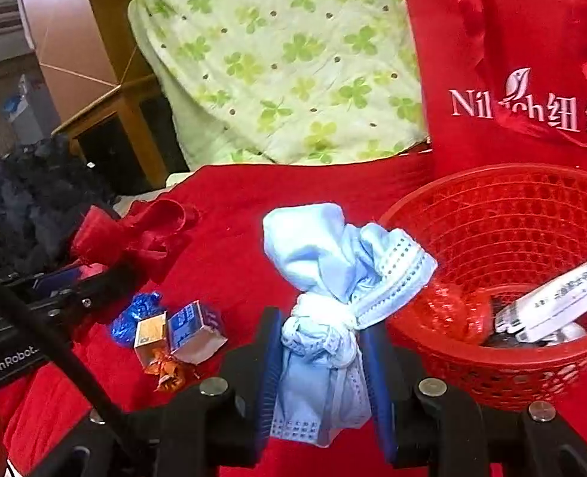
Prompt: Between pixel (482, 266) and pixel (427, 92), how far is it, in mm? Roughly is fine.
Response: It comes to 229 millimeters.

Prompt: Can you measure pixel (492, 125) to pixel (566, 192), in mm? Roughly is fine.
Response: approx 122 millimeters

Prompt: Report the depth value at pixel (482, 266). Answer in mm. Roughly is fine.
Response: Approximately 357 millimeters.

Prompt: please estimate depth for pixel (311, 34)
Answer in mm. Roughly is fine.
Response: Roughly 983 millimeters.

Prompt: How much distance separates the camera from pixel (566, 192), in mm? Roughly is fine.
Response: 273 millimeters or so.

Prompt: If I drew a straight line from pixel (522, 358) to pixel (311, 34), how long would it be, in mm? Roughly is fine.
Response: That's roughly 1071 millimeters.

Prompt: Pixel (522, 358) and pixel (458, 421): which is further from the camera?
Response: That would be pixel (522, 358).

